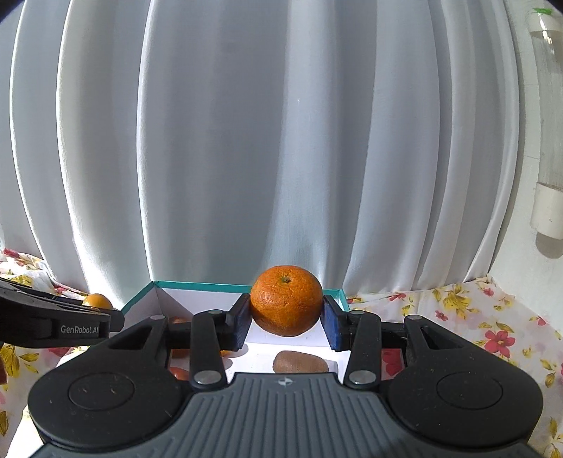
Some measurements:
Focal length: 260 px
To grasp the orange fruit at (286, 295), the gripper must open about 3.4 centimeters.
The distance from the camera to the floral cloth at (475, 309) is 41.5 centimeters.
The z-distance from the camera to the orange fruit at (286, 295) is 11.5 centimeters.
